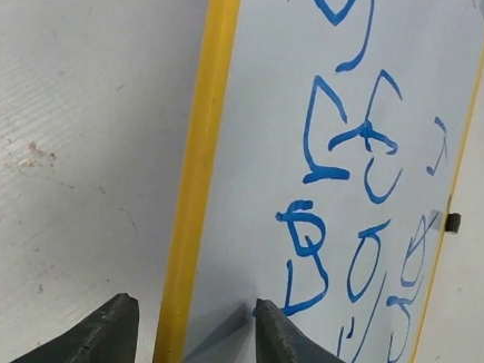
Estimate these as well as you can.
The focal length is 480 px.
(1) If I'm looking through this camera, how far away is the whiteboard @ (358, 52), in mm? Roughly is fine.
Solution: 166
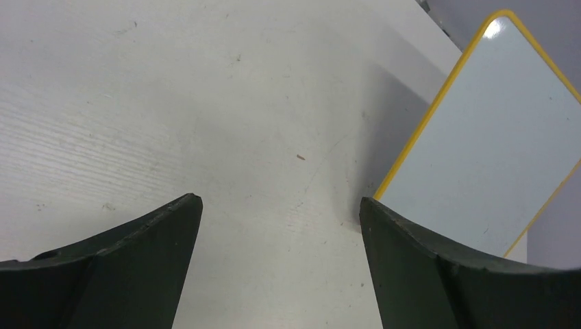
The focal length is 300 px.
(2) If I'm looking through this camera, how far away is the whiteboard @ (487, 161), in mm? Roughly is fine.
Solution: 389
